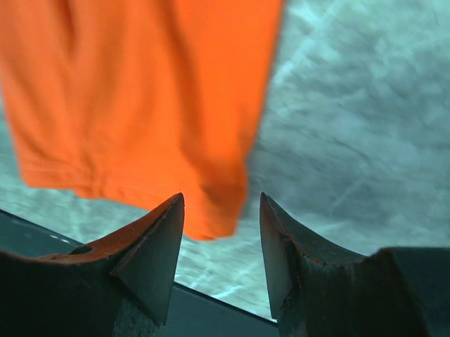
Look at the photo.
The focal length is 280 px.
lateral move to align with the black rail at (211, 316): 0.012 m left
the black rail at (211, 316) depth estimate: 0.245 m
